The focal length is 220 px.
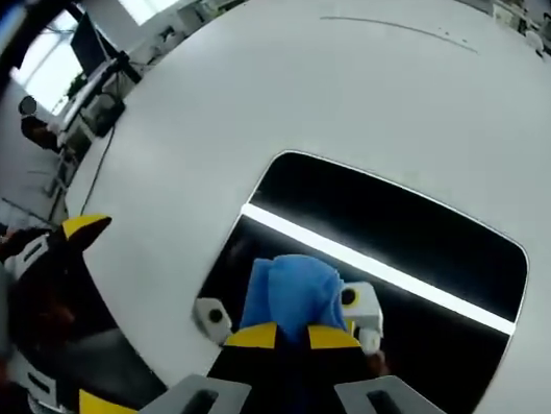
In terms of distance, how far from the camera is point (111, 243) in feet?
0.729

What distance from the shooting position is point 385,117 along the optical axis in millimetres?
169

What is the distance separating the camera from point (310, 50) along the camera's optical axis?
0.249 metres

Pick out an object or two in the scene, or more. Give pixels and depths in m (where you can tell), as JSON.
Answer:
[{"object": "dark rectangular mirror", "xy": [393, 232]}, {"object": "white table", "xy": [405, 86], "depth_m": 0.178}, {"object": "blue cleaning cloth", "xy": [290, 288], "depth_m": 0.104}]

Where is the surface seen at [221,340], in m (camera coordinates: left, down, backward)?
(0.040, 0.095, -0.133)

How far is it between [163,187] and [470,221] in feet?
0.940

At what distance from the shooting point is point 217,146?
216 millimetres

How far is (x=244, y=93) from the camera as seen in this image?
243mm

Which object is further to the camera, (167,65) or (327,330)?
(167,65)

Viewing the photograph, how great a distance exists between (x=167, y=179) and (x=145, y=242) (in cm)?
7.2

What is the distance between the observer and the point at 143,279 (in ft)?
0.598

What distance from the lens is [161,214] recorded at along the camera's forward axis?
0.205m

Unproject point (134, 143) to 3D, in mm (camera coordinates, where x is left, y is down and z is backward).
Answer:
(229, -108, -295)

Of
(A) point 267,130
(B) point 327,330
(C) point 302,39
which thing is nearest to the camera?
(B) point 327,330

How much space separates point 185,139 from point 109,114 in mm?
355

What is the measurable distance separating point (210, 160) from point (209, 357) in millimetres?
179

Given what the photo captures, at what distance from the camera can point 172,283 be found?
17.0 cm

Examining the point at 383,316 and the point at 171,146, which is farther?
the point at 171,146
